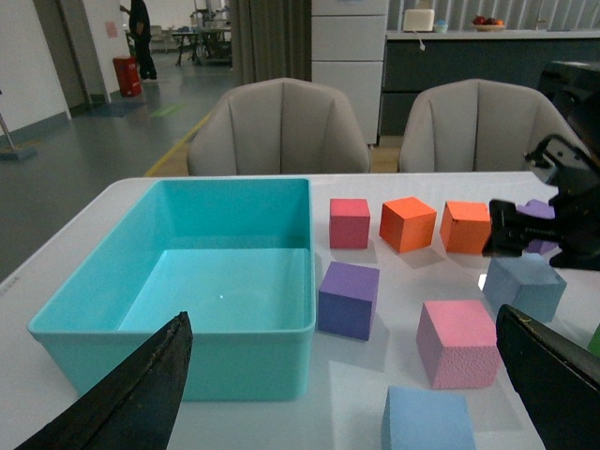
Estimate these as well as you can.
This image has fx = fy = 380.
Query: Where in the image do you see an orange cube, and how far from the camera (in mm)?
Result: 408,224, 544 millimeters
